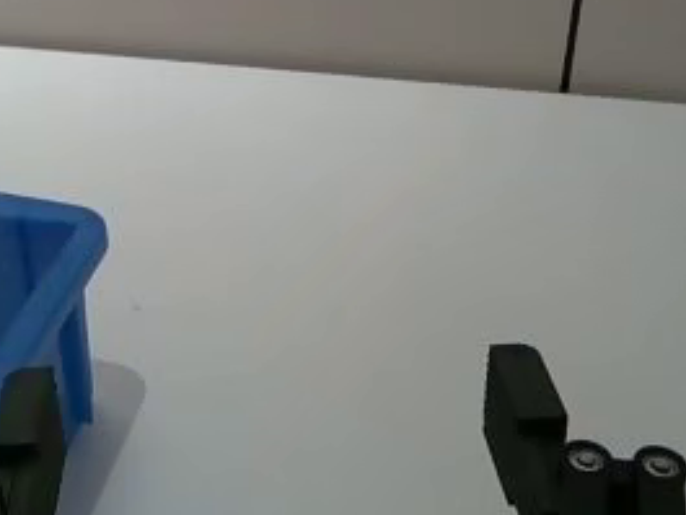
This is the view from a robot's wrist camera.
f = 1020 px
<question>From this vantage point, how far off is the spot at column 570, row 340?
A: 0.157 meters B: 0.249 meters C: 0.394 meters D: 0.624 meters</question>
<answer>C</answer>
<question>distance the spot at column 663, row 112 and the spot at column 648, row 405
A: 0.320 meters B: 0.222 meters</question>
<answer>B</answer>
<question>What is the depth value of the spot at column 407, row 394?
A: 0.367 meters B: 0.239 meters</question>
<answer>A</answer>
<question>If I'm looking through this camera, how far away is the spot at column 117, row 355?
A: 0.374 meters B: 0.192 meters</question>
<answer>A</answer>
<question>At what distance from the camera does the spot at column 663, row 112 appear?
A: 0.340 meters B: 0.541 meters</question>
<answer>B</answer>
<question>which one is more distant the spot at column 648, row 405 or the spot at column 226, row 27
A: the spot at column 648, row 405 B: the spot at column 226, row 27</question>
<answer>B</answer>
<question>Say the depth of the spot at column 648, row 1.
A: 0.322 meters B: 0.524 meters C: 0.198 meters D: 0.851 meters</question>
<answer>B</answer>
